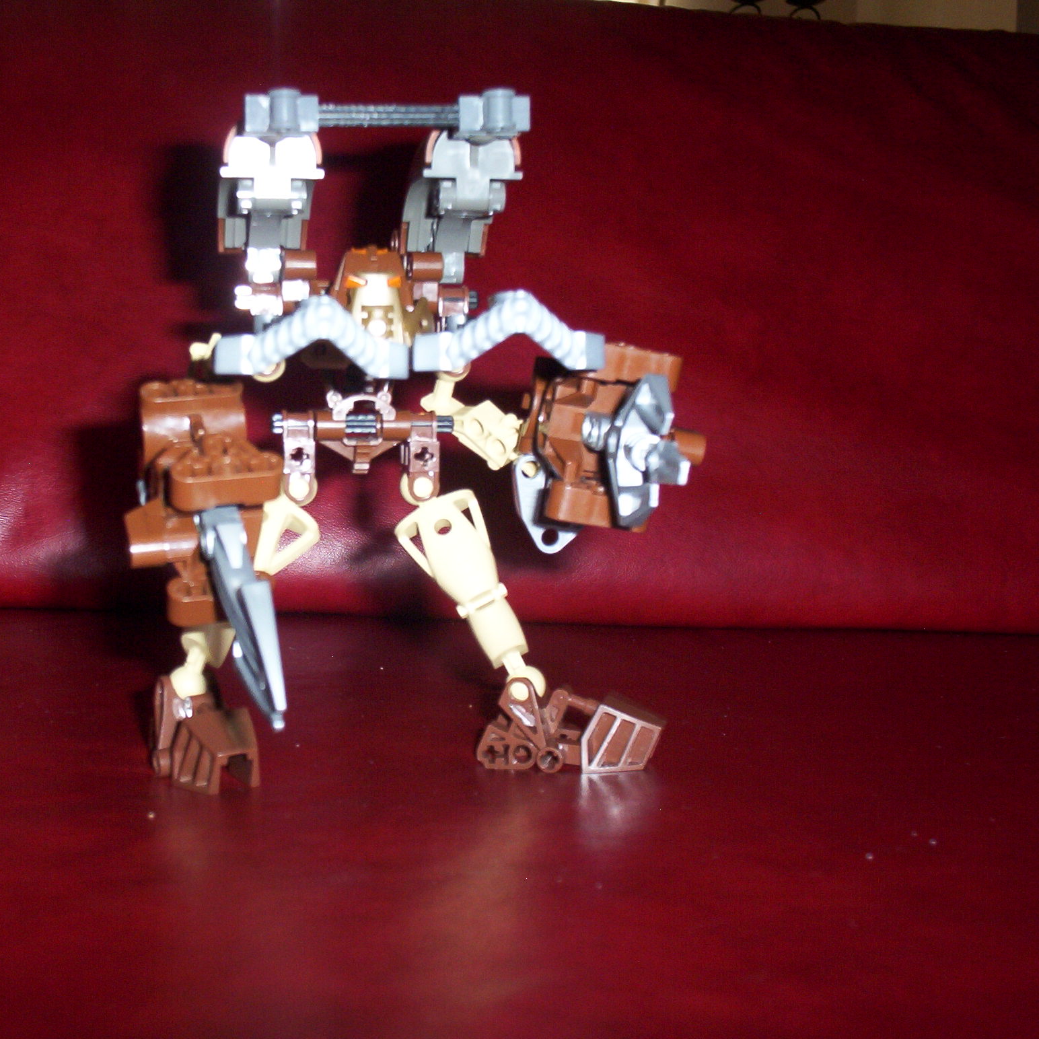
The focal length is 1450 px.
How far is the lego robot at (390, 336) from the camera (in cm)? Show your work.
Edge pixels: (491, 87), (496, 770)
Physical span ≈ 16.0 cm
Span in pixels = √((496 − 491)² + (770 − 87)²) = 683 px
Depth = focal length × physical span / span in pixels = 1450 × 16.0 / 683 = 34.0 cm
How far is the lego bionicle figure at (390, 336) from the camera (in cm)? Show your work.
Edge pixels: (491, 87), (496, 770)
Physical span ≈ 16.0 cm
Span in pixels = √((496 − 491)² + (770 − 87)²) = 683 px
Depth = focal length × physical span / span in pixels = 1450 × 16.0 / 683 = 34.0 cm
